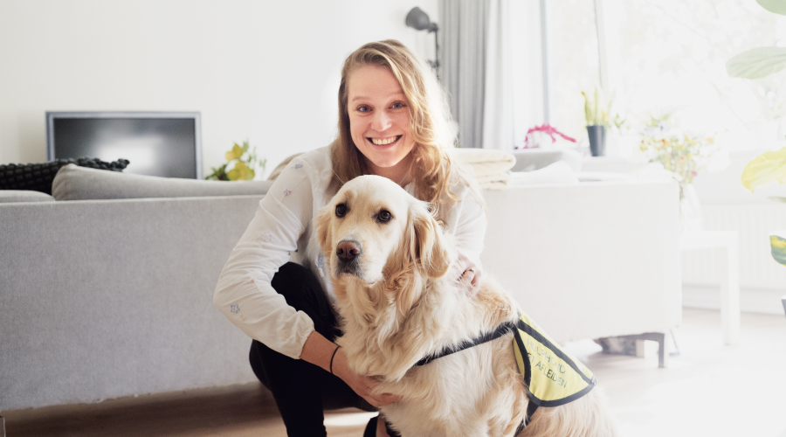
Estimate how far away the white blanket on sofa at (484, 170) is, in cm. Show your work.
Edge pixels: (456, 157), (516, 159)
Physical span ≈ 24.0 cm
Apparent span = sqrt((516 - 456)^2 + (159 - 157)^2) = 60 px
Focal length ≈ 580 px
Depth = focal length * physical span / apparent span = 580 * 24.0 / 60 = 232.0 cm
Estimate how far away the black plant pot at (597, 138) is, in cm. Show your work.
Edge pixels: (596, 125), (597, 156)
Physical span ≈ 27.6 cm
Apparent span = sqrt((597 - 596)^2 + (156 - 125)^2) = 31 px
Depth = focal length * physical span / apparent span = 580 * 27.6 / 31 = 516.4 cm
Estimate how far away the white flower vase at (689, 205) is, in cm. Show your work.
Edge pixels: (689, 184), (692, 231)
Physical span ≈ 26.4 cm
Apparent span = sqrt((692 - 689)^2 + (231 - 184)^2) = 47 px
Depth = focal length * physical span / apparent span = 580 * 26.4 / 47 = 325.8 cm
